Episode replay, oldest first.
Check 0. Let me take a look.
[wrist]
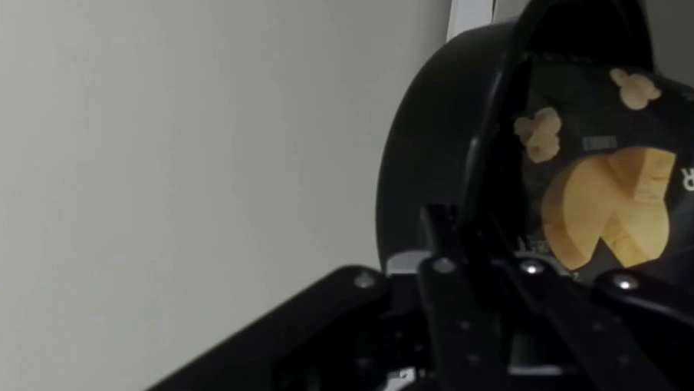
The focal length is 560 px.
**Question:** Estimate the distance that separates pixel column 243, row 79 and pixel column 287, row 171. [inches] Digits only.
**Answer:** 2.5

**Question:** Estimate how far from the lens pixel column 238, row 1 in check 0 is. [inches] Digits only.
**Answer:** 12.6

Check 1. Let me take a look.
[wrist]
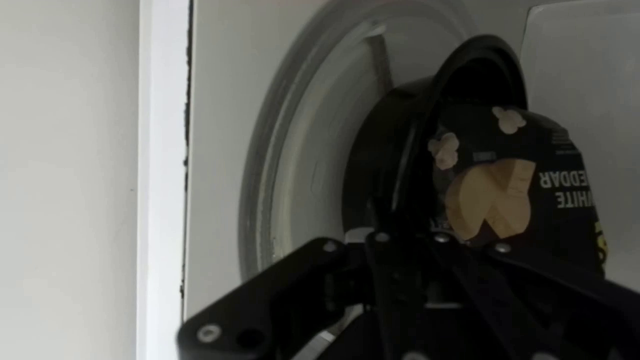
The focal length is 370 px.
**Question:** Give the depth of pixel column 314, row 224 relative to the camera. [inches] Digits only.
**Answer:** 8.7

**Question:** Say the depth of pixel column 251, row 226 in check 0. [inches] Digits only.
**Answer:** 13.9

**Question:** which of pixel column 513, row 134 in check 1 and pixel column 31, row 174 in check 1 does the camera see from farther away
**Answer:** pixel column 513, row 134 in check 1

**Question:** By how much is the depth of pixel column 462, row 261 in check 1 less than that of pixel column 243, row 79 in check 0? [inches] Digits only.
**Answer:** 8.8

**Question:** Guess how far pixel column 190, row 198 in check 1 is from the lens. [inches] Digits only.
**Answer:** 6.4

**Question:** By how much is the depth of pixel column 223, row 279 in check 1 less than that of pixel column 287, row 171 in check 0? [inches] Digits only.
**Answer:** 6.9

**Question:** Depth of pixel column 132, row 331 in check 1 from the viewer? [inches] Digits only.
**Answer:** 8.0

